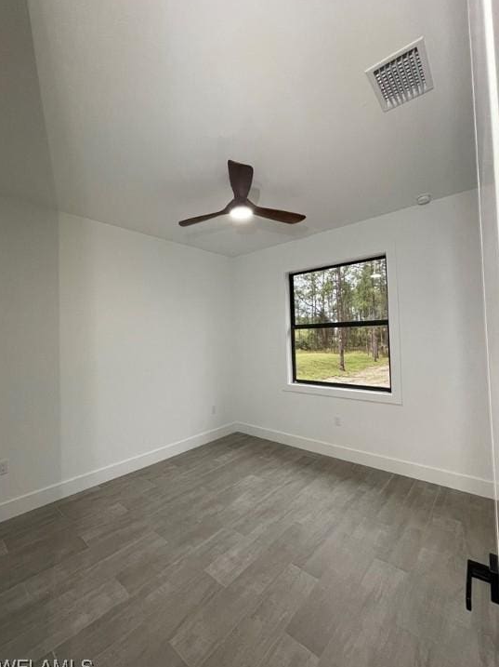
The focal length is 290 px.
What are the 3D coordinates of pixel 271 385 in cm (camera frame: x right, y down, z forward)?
(31, 72, 398)

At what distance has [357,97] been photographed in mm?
1514

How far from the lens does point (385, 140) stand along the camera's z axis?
1.86m

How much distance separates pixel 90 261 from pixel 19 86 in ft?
5.46

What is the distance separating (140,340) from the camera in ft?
10.8

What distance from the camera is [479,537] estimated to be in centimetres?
202

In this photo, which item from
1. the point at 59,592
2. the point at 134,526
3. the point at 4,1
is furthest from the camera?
the point at 134,526

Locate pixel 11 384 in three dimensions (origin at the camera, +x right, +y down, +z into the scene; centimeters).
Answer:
(-199, 43, 239)

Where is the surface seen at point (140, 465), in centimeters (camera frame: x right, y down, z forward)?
(-122, 147, 321)

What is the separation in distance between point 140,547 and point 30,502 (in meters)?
1.21

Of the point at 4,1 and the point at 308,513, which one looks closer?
the point at 4,1

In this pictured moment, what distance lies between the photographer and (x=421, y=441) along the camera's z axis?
9.18 feet

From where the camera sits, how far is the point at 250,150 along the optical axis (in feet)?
6.19

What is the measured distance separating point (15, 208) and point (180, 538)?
9.83ft

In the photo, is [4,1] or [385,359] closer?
[4,1]

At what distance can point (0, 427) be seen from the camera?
2.33 metres

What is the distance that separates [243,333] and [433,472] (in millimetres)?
2752

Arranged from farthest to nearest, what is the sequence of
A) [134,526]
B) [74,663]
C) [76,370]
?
[76,370] → [134,526] → [74,663]

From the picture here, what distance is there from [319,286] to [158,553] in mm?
3146

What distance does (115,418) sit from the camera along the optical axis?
3052 millimetres

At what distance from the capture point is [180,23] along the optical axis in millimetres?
1148

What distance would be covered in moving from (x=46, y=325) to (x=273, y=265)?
107 inches

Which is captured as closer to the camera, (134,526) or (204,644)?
(204,644)
